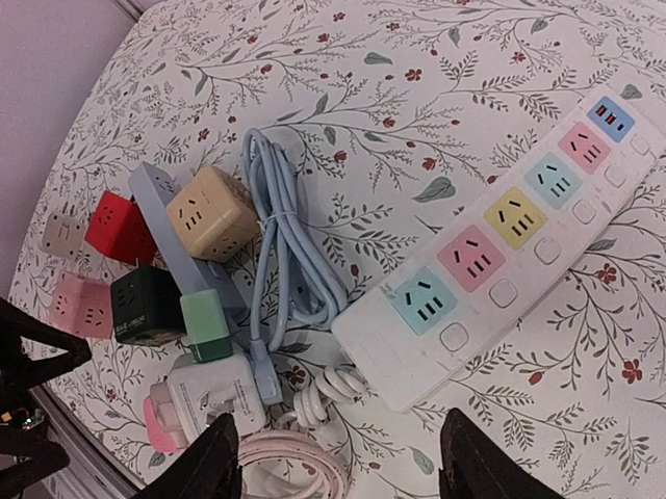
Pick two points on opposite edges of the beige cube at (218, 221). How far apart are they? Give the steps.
Real size ~ 6.9 cm
Opposite edges: (187, 185), (241, 248)
Apparent size = sqrt((241 - 187)**2 + (248 - 185)**2) = 83 px
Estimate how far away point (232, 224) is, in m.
0.260
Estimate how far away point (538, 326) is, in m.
0.218
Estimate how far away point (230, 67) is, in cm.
39.4
